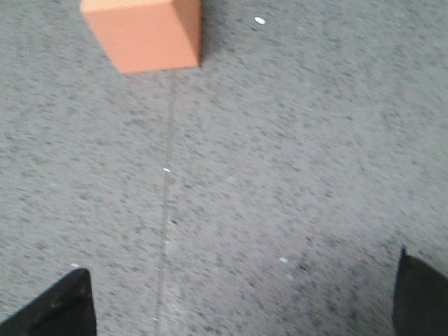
Give me the range from the camera to the orange cube. [m] Format: JSON
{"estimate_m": 0.276}

sideways and vertical correction to aim the gripper at the orange cube? [m] Format: JSON Positive means right and up.
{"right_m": -0.063, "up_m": 0.068}

